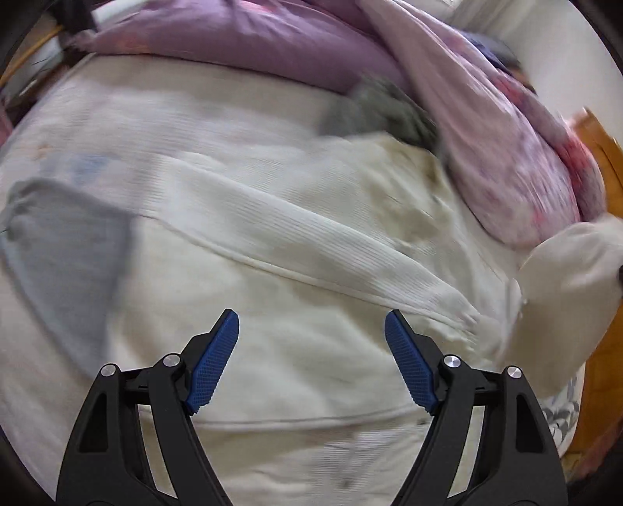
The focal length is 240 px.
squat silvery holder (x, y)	squat silvery holder not found
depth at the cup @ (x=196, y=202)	not in the image
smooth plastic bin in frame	0
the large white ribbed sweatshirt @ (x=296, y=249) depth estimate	18 cm
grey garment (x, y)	(x=382, y=109)
